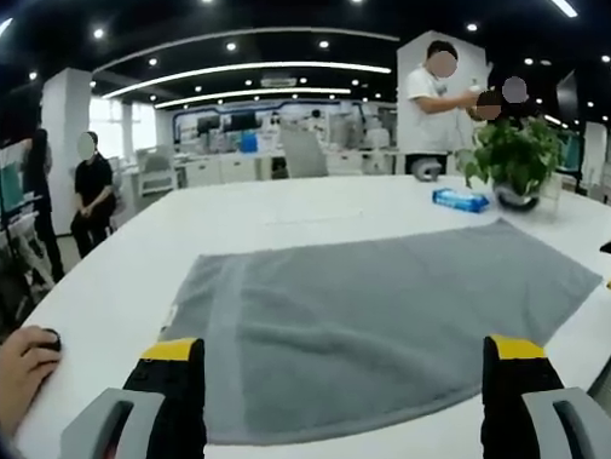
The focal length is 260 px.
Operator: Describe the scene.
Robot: A grey towel lies on a large white table, with two black, grey and yellow gripper parts in the foreground. A blue packet and a potted plant sit towards the back of the table, and a hand rests at the left edge. Several people are in the office-like room behind, which has a dark ceiling with bright strip lights.
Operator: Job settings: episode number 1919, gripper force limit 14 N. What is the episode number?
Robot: 1919
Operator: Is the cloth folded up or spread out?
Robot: Spread
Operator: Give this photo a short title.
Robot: Robot grippers facing a grey towel
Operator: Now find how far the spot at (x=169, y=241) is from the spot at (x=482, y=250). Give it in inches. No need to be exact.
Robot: 25 inches
